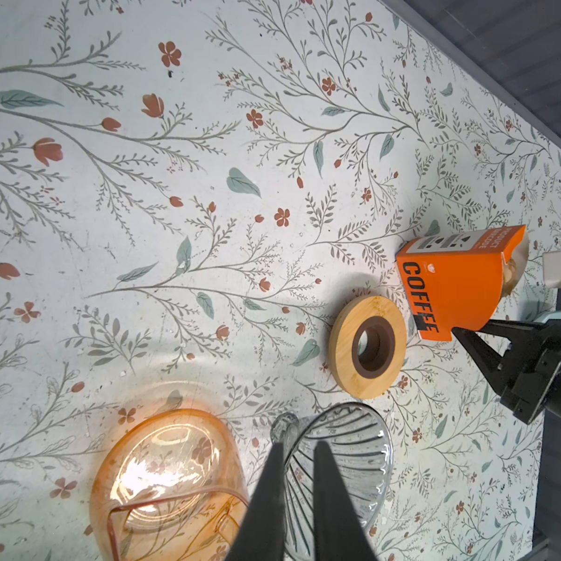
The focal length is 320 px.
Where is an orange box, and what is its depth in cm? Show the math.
Position in the image: (462, 271)
Edge pixels: (459, 233), (476, 329)
Span in pixels = sqrt((476 - 459)**2 + (329 - 233)**2) = 97 px
Actual span ~ 9.6 cm
Distance = focal length * actual span / span in pixels = 320 * 9.6 / 97 = 31.7 cm
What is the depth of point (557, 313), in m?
0.501
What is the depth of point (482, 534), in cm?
50.2
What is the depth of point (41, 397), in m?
0.206
